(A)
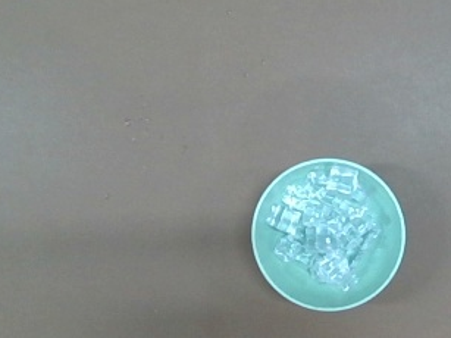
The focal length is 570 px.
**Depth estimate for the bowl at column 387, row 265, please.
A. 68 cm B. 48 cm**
B

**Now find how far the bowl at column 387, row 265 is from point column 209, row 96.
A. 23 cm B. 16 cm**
A

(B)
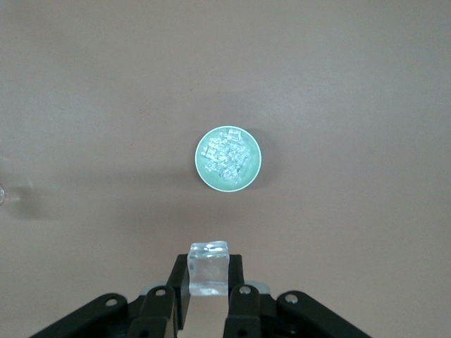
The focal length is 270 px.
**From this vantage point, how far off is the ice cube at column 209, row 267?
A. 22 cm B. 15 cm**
B

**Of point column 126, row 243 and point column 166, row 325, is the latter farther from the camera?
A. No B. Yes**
A

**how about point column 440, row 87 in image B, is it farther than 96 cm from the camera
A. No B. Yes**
A

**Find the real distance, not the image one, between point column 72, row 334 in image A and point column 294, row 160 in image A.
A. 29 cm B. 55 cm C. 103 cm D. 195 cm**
A

